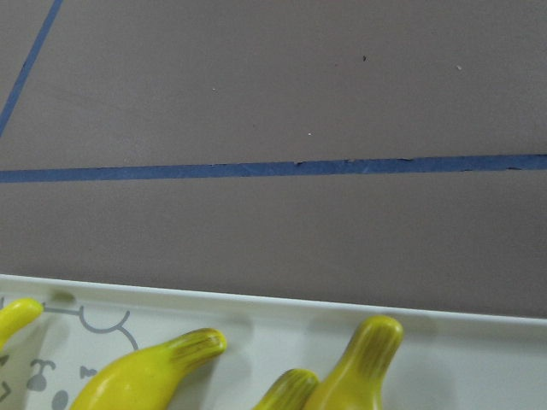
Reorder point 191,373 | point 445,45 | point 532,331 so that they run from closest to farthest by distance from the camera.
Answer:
1. point 532,331
2. point 191,373
3. point 445,45

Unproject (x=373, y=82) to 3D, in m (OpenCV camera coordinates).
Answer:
(0.066, -0.082, 0.262)

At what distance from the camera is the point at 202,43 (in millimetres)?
310

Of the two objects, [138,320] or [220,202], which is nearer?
[138,320]

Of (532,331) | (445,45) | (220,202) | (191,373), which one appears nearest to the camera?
(532,331)

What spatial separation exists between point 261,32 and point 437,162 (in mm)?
168

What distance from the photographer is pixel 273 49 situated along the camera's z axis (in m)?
0.292

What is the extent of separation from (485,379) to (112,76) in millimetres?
315

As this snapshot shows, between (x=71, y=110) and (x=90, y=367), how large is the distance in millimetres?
193

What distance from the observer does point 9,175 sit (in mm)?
285

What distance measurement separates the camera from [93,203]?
0.853 feet

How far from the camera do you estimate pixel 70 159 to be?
281 mm

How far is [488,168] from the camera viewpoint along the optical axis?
0.220 meters

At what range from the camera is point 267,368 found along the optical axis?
0.635ft

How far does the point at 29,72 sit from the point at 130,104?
0.375ft

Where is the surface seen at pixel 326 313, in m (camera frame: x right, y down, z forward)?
(0.026, 0.052, 0.196)

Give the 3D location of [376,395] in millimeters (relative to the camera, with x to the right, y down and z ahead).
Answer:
(40, 75, 157)

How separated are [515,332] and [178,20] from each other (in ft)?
1.047

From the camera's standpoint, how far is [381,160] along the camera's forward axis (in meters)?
0.235

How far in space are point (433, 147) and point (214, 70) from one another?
0.165 meters

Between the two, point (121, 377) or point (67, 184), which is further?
point (67, 184)

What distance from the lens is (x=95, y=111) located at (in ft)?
0.977

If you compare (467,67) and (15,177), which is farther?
(15,177)
